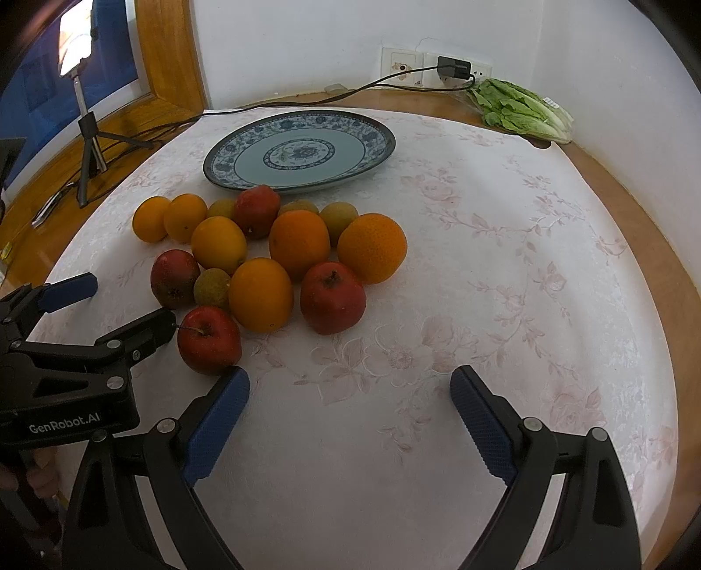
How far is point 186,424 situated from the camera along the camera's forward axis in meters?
0.064

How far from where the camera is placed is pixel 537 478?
0.043m

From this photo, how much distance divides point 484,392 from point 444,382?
31 millimetres

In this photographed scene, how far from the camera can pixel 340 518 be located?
0.268 ft

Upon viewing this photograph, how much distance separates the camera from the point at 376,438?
0.102m

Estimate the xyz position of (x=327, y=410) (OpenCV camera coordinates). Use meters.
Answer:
(-0.010, 0.050, 0.109)

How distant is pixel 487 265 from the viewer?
156 mm

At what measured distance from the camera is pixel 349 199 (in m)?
0.189

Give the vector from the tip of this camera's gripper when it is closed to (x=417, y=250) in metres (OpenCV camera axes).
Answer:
(0.040, -0.064, 0.032)

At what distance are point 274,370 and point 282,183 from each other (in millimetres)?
144

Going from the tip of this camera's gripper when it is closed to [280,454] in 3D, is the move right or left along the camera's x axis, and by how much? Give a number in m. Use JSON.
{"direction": "left", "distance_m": 0.031}

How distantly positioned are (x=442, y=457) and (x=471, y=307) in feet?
0.264

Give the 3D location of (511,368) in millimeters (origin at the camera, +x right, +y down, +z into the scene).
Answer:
(82, 38, 117)

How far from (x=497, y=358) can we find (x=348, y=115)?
277 mm

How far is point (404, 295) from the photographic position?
0.143 meters

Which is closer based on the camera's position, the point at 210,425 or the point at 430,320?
the point at 210,425

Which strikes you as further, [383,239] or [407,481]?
[383,239]

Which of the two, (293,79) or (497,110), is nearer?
(497,110)

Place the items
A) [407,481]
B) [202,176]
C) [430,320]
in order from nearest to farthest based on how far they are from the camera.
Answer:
[407,481] < [430,320] < [202,176]

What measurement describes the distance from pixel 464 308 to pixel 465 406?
60 millimetres

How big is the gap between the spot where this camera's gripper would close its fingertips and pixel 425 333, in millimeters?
40

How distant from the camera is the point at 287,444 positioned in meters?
0.100

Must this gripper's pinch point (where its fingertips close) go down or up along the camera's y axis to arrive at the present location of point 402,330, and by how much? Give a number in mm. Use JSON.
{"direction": "up", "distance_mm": 19}

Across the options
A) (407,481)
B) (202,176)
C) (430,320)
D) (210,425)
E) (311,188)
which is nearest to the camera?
(210,425)

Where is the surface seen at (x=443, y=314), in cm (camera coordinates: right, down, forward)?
(4.8, 1.0, 13.6)

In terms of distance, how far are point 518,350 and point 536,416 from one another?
38 millimetres

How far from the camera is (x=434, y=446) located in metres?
0.099
